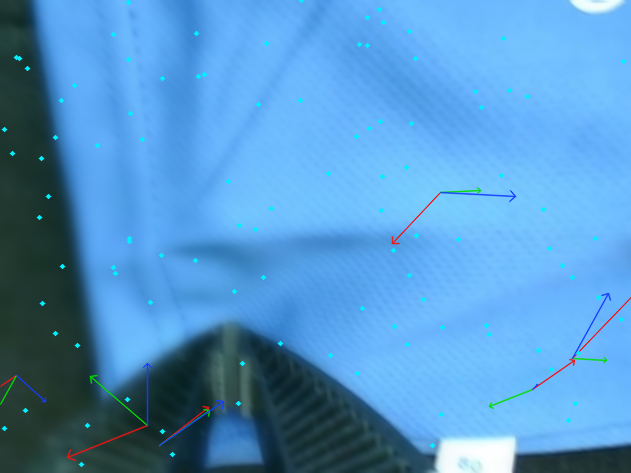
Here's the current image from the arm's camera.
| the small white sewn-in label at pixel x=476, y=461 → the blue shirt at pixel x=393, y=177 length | 7 cm. |
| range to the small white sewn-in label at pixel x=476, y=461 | 13 cm. |
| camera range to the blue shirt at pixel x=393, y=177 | 11 cm. |
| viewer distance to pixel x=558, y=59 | 11 cm. |
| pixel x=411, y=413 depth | 12 cm. |
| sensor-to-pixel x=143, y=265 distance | 11 cm. |
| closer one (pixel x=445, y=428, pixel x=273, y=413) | Pixel x=273, y=413. |
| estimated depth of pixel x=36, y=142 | 12 cm. |
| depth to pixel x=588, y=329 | 13 cm. |
